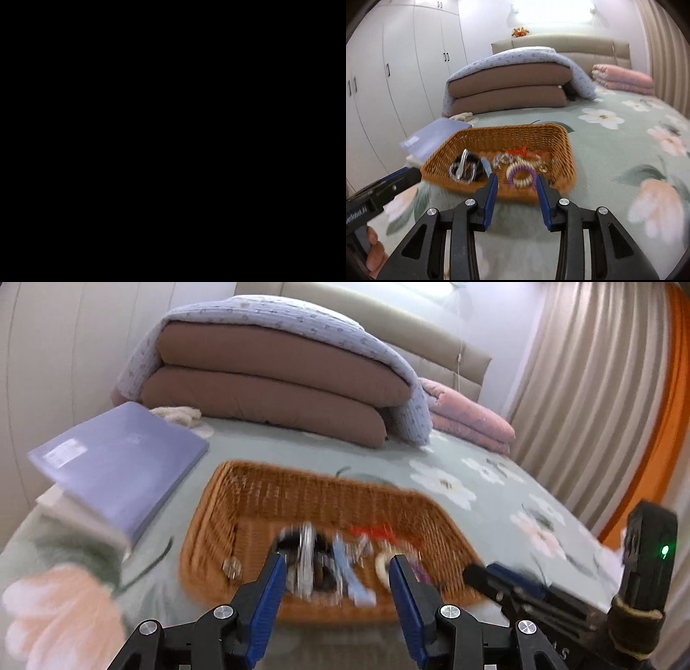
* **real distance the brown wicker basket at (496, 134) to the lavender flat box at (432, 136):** 277 mm
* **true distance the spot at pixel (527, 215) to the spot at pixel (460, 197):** 137 mm
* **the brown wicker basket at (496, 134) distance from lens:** 322 mm
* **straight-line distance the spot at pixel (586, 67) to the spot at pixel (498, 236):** 1719 mm
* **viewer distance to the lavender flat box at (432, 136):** 412 mm
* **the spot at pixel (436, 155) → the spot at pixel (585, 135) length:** 399 mm
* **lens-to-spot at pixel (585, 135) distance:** 349 mm
